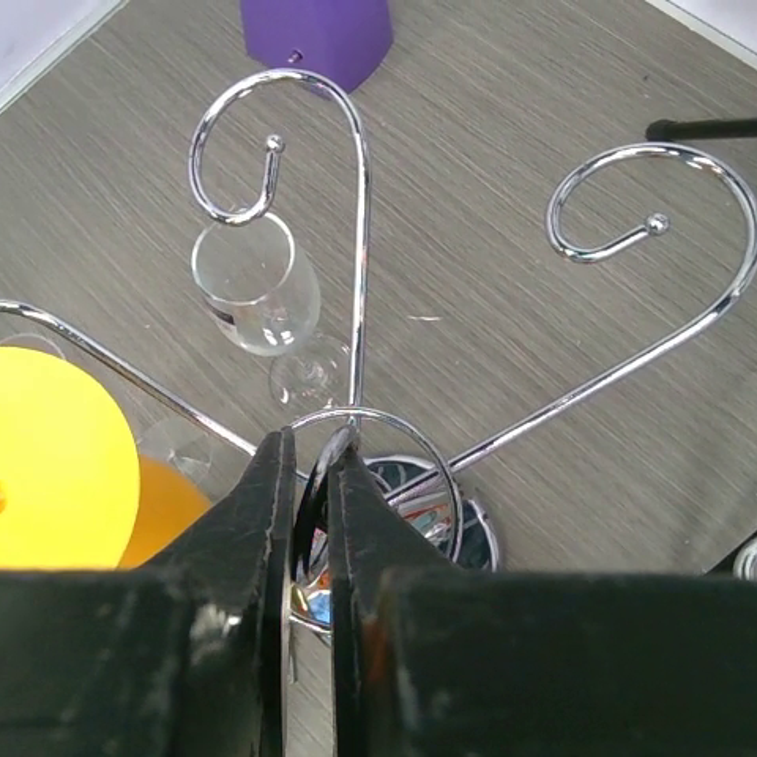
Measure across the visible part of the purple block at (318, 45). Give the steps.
True span ≈ 12.3 cm
Opposite edges: (246, 45), (390, 45)
Span in pixels = 390 - 246 = 144 px
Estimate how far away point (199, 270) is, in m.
0.314
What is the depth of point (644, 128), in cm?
53.5
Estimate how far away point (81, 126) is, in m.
0.614
